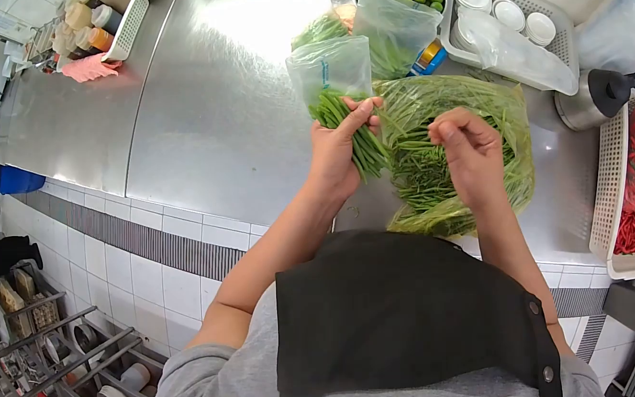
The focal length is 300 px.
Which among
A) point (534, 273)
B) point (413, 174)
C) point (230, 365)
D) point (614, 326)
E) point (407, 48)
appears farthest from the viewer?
point (614, 326)

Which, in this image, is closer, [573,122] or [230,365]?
[230,365]

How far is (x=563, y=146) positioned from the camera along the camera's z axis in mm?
521

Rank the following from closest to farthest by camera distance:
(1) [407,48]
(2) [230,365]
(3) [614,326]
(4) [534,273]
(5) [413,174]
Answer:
1. (2) [230,365]
2. (4) [534,273]
3. (1) [407,48]
4. (5) [413,174]
5. (3) [614,326]

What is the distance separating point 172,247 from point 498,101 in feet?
6.048

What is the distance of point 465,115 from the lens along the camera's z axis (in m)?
0.291

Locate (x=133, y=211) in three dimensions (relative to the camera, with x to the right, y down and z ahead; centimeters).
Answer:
(-126.4, 8.5, 171.7)

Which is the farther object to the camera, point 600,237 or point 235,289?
point 600,237

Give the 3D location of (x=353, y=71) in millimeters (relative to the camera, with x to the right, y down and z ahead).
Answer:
(52, -201, 433)

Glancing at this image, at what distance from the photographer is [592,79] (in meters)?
0.356

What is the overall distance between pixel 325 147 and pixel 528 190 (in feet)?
1.193

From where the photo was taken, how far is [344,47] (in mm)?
401

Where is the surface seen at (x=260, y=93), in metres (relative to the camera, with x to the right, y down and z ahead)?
(-0.128, -0.221, 0.594)

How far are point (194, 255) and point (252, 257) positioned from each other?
1456 mm

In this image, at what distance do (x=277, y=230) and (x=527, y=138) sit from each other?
1.499ft

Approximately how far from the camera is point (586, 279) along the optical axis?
1251mm

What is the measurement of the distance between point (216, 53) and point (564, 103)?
2.657 feet

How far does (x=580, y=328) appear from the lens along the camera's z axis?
1283 mm

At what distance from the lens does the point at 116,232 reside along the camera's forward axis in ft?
5.912

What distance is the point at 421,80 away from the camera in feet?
1.516

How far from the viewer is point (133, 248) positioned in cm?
179.0

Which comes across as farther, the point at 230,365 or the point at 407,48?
the point at 407,48

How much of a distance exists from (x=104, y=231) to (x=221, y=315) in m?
2.151
